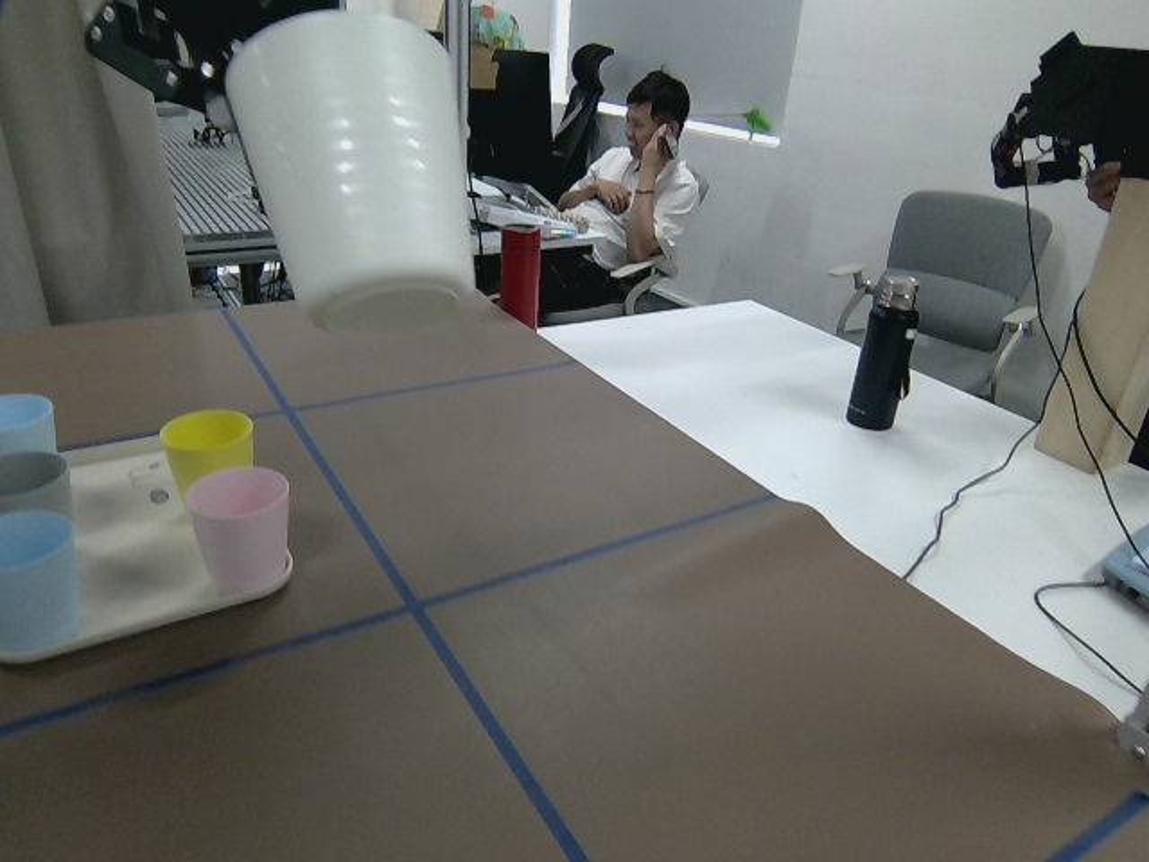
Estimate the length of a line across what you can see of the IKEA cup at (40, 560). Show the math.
Actual size: about 9.9 cm
Endpoints: (40, 510), (40, 649)
Size in pixels = 649 - 510 = 139 px
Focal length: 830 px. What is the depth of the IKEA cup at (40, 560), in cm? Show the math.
Depth = focal length * actual size / size in pixels = 830 * 9.9 / 139 = 59.1 cm
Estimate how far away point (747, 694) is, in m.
0.605
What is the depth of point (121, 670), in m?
0.588
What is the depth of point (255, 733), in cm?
54.4
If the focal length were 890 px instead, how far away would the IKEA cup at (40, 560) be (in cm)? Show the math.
Depth = focal length * actual size / size in pixels = 890 * 9.9 / 139 = 63.4 cm
